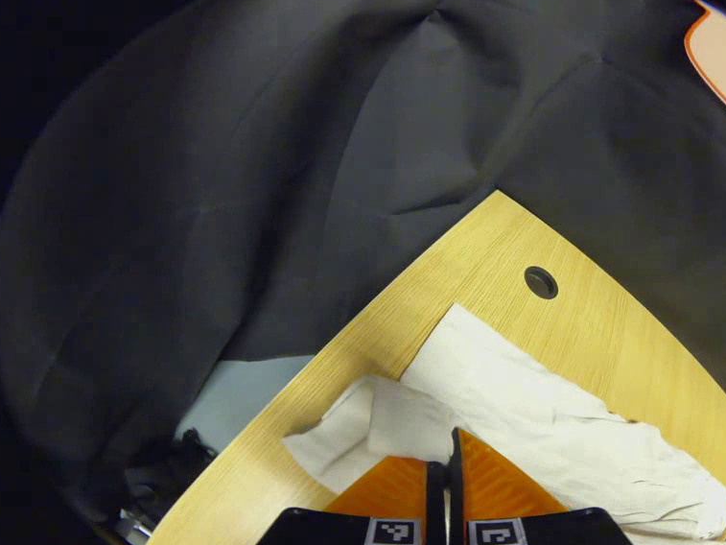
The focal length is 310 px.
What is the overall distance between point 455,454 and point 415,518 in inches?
2.10

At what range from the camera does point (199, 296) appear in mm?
490

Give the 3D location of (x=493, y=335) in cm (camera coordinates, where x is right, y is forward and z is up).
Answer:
(13.6, 29.4, -7.5)

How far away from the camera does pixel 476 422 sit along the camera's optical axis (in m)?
0.23

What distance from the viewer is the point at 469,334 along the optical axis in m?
0.29

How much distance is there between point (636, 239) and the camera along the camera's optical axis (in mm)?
320

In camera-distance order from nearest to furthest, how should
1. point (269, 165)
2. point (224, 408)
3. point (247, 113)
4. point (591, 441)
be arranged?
point (591, 441) < point (247, 113) < point (269, 165) < point (224, 408)

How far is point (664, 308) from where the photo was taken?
33.0 cm

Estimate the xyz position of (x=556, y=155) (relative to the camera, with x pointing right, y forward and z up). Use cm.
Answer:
(26.0, 34.7, 20.2)

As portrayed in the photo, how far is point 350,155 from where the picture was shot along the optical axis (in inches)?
14.65

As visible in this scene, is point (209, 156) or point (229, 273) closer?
point (209, 156)

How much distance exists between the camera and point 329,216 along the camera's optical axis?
0.44 m

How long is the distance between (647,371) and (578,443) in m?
0.21

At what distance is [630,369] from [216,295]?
0.69 metres

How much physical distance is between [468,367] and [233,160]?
38.1cm

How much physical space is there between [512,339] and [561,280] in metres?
0.15

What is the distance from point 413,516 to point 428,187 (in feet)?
1.32

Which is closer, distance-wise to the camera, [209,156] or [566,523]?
[566,523]

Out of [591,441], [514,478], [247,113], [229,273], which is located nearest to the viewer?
[514,478]

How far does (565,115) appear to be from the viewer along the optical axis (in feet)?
0.98

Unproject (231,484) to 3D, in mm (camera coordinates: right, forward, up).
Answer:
(-126, 178, -183)

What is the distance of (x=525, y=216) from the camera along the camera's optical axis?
17.23 inches

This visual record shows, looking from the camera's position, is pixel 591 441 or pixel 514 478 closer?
pixel 514 478
